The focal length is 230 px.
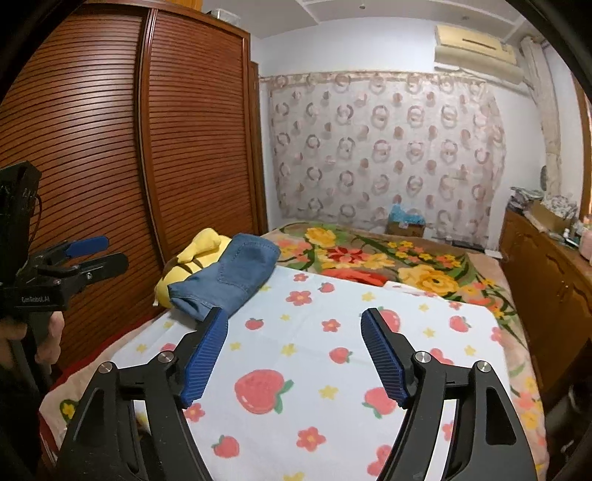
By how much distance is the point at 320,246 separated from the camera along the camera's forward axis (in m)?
1.17

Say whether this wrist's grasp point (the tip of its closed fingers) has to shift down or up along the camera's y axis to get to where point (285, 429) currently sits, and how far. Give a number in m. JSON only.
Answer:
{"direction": "down", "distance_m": 0.156}

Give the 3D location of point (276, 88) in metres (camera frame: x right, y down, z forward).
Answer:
(-0.164, -1.521, 1.749)

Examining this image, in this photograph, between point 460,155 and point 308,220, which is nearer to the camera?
point 460,155

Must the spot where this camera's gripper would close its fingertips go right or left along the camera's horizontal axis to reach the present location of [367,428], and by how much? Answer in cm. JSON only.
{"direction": "right", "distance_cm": 7.9}

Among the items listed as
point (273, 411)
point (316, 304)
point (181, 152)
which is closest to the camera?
point (273, 411)

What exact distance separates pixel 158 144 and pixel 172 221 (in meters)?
0.27

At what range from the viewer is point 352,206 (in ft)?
6.50

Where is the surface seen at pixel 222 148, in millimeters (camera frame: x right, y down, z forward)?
(-308, -441, 885)

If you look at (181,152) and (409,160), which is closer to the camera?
(181,152)

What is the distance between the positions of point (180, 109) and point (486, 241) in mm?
2427

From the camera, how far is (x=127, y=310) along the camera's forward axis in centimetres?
58.5

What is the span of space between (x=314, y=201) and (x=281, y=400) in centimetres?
197.8

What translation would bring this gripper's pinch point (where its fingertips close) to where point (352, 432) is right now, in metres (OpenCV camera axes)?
(0.061, 0.159, 0.055)

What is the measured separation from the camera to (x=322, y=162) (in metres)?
1.92

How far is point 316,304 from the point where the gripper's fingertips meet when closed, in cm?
27.9

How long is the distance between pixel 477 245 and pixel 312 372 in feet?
6.91

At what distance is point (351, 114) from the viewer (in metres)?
1.66

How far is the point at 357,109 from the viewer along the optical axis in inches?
63.75

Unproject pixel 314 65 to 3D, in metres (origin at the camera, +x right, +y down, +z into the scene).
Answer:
(0.178, -1.664, 1.557)

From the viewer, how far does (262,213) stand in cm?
128.1

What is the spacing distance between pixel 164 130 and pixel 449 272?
1.32m

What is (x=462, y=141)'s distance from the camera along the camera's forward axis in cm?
138.2

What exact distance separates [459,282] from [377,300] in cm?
74.6

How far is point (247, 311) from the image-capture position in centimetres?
38.9

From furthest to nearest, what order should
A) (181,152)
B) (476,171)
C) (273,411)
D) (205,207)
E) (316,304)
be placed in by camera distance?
(476,171), (205,207), (181,152), (316,304), (273,411)
